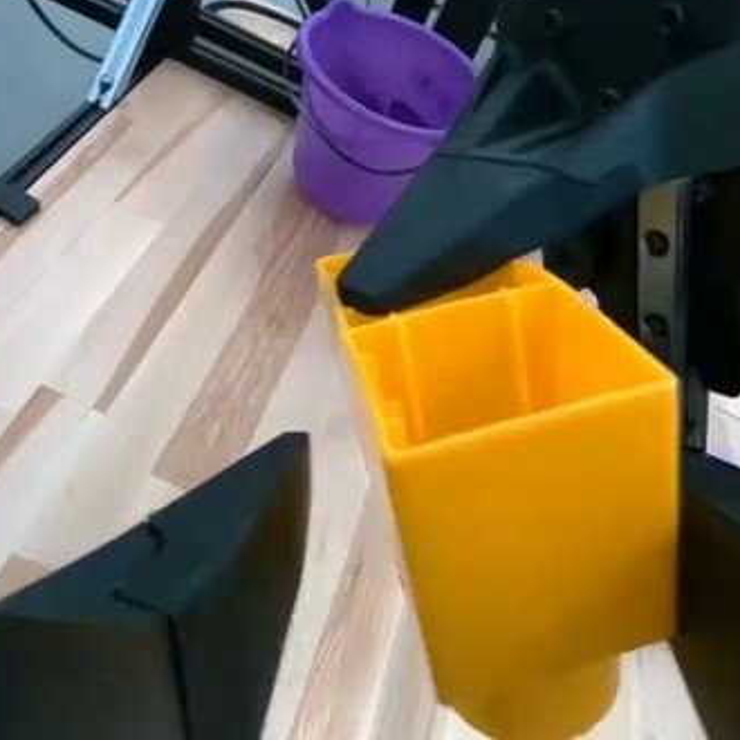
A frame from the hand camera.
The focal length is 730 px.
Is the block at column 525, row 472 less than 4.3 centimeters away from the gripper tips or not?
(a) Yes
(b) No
(a) Yes
